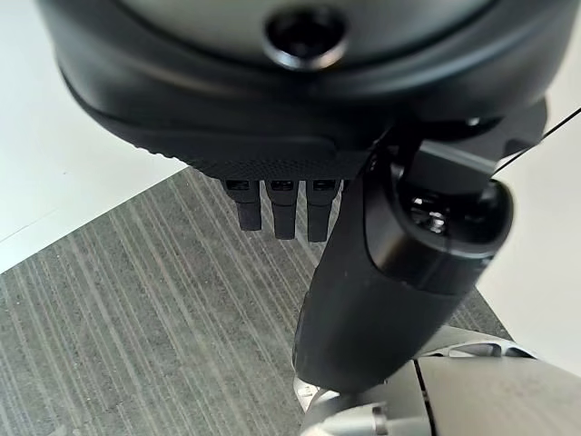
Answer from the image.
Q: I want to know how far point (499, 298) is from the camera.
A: about 0.502 m
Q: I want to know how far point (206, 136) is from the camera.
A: about 0.060 m
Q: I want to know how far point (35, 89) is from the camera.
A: about 0.337 m
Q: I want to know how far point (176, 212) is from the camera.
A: about 0.608 m
